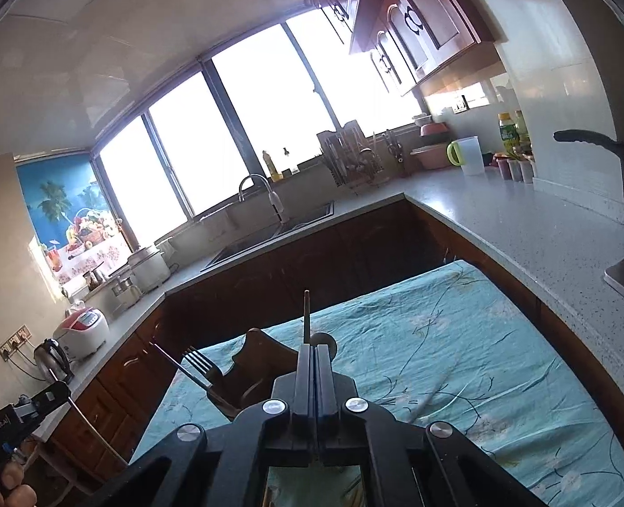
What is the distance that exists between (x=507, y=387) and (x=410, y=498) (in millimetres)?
331

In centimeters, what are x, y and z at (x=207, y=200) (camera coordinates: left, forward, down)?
(81.4, 204.0, -42.7)

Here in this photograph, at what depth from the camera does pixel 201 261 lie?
5.836ft

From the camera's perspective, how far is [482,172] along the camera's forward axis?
3.255 ft

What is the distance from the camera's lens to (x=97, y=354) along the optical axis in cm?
94.9

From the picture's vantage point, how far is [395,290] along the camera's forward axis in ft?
1.884

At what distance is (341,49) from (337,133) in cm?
72.3

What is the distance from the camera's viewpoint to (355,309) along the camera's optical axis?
0.568m

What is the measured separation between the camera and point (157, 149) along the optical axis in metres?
1.891

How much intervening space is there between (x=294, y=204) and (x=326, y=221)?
546 mm

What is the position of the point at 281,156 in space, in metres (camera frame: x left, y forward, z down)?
(0.201, 1.765, -0.657)

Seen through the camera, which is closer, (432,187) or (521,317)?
(521,317)

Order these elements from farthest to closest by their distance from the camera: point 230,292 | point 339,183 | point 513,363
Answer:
point 339,183 > point 230,292 > point 513,363

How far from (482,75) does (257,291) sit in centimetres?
155.8

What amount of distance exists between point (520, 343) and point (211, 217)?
1905mm

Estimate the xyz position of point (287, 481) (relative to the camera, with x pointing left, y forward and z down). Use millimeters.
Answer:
(31, 261, 289)

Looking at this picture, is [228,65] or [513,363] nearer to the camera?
[513,363]

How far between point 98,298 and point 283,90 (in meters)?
1.937

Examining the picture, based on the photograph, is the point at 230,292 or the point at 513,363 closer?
the point at 513,363

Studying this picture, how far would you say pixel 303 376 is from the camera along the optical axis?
0.306 ft

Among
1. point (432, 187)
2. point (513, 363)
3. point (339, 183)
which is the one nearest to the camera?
point (513, 363)

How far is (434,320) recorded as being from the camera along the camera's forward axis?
43.9cm

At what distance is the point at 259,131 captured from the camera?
1835 mm
